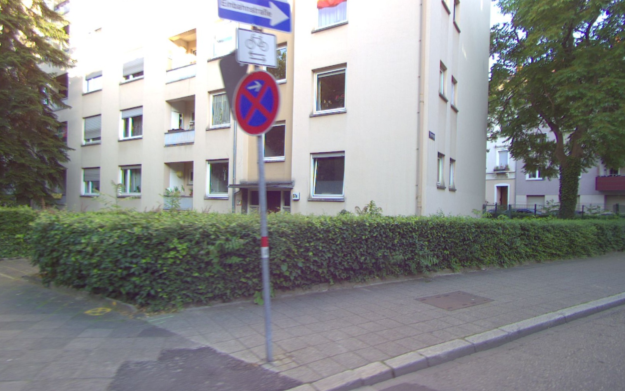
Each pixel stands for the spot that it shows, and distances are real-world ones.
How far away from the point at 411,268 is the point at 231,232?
4.17 m

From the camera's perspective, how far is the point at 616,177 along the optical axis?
3166 cm

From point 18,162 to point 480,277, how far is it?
64.5ft

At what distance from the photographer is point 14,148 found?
17.1 m

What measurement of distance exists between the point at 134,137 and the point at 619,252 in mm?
20030

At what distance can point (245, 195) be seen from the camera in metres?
15.0

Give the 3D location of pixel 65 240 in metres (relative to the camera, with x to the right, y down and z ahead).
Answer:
(-3.67, 0.64, 5.50)

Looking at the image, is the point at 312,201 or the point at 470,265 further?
the point at 312,201

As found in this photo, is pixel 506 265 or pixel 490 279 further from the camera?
pixel 506 265

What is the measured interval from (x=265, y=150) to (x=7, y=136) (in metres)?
12.0

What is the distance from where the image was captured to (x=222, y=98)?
3702 millimetres

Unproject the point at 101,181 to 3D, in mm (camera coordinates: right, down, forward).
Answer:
(-11354, -731, 20083)

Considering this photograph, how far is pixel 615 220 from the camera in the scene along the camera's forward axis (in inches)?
547

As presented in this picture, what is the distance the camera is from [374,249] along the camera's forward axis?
712 cm

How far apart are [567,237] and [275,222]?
1024 cm

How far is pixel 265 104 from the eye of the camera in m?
3.52

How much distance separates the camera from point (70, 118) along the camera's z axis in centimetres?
2201

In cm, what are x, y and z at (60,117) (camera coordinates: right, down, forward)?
(-1536, -457, 2262)

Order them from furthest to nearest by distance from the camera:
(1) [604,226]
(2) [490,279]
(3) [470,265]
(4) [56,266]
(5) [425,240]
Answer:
(1) [604,226], (3) [470,265], (5) [425,240], (2) [490,279], (4) [56,266]

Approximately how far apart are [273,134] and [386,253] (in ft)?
34.4

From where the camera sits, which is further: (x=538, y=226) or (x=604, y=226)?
(x=604, y=226)

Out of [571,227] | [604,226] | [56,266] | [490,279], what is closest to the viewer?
[56,266]

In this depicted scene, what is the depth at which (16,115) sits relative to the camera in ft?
58.7
